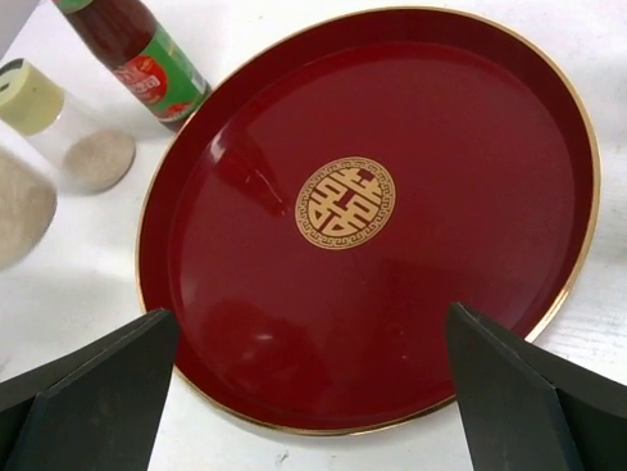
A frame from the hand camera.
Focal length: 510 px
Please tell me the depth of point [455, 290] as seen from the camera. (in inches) around 11.1 inches
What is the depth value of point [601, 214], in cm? around 27.3 centimetres
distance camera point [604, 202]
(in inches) around 10.9 inches
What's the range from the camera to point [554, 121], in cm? around 30.2 centimetres
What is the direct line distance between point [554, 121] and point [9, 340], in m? around 0.435 metres
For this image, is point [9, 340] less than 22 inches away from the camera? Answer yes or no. yes
